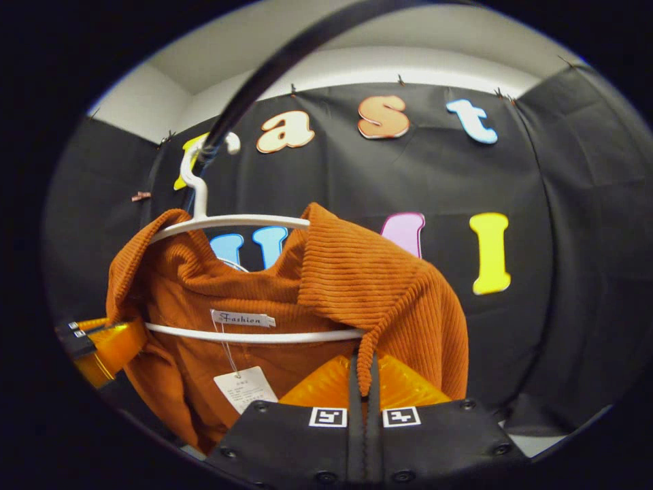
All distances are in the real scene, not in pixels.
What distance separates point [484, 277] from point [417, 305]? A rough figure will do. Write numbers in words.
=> sixty centimetres
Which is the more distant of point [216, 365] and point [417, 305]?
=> point [216, 365]
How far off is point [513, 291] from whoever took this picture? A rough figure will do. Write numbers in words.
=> fifty centimetres
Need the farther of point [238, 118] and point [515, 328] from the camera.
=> point [515, 328]
